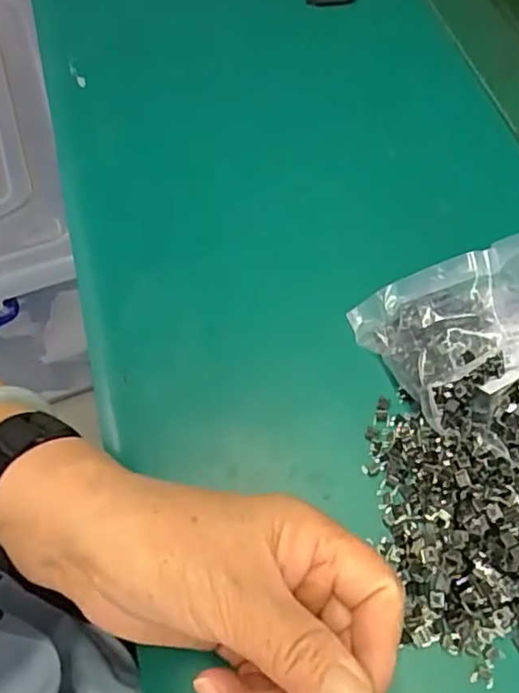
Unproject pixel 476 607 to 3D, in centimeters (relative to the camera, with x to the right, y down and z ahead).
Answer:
(9.7, 11.5, 28.0)

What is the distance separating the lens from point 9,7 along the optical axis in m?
1.133

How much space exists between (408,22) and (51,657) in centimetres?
54.3

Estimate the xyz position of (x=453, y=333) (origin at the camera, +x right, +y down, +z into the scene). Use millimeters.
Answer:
(99, -7, 317)

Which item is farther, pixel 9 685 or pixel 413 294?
pixel 413 294

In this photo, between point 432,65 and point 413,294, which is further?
point 432,65

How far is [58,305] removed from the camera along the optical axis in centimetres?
105.7

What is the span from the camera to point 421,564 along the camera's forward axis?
11.45 inches

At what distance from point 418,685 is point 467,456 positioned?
0.345 feet

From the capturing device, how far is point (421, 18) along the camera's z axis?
21.44 inches

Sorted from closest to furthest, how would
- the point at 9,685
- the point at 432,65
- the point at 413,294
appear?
the point at 9,685, the point at 413,294, the point at 432,65

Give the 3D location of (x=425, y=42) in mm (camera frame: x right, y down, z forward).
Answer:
(154, -280, 576)

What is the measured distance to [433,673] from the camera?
11.08 inches

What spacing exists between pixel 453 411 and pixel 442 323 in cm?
4.5

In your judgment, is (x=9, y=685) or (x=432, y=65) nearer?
(x=9, y=685)

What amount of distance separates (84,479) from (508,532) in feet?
0.608

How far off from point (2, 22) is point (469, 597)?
123.3 cm

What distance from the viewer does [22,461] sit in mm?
256

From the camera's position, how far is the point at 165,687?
27.9cm

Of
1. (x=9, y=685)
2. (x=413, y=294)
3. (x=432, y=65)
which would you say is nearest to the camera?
(x=9, y=685)

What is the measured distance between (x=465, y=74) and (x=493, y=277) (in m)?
0.374

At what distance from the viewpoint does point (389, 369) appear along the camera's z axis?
0.345 meters

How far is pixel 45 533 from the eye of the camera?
0.800 feet
